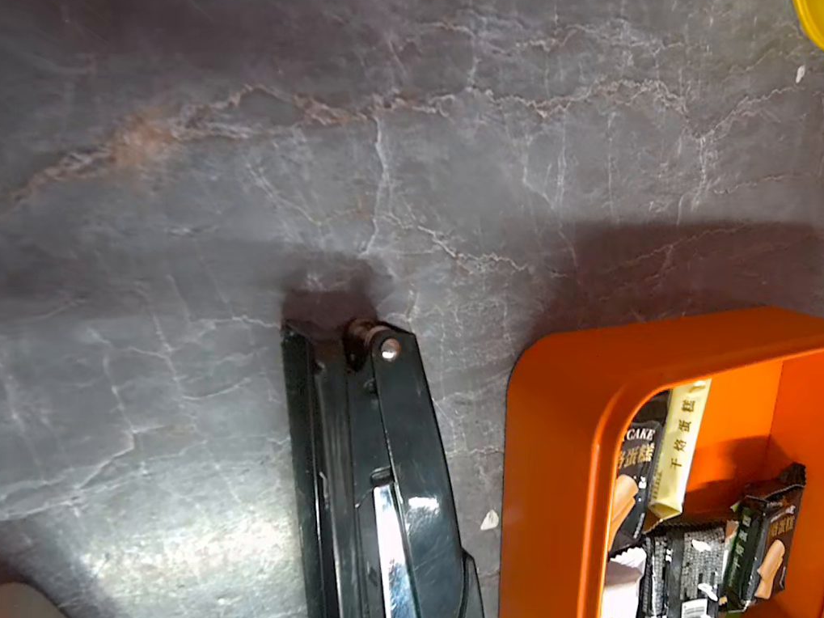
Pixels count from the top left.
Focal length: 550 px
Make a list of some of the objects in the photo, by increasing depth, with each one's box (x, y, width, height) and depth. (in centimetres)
1. black snack packet: [609, 392, 60, 162]; 21.5 cm
2. black snack packet: [720, 464, 85, 150]; 29.0 cm

